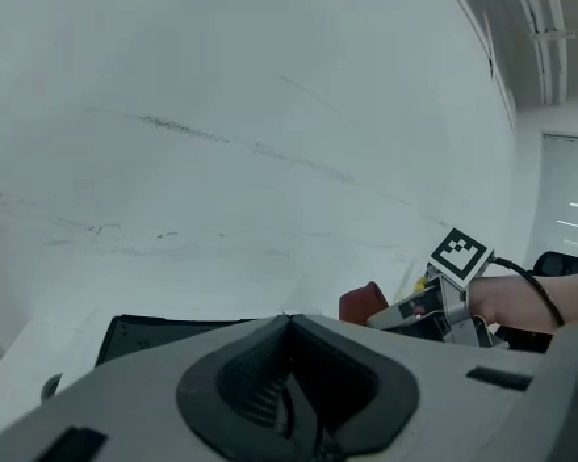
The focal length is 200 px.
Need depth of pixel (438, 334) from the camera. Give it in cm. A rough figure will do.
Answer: 22 cm
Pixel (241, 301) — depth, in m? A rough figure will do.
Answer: 0.30 m
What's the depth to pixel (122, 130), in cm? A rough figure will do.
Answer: 17 cm
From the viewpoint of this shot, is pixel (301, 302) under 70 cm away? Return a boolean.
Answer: true
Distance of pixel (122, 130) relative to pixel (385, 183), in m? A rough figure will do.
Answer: 0.44 m
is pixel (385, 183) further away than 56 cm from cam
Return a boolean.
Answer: false
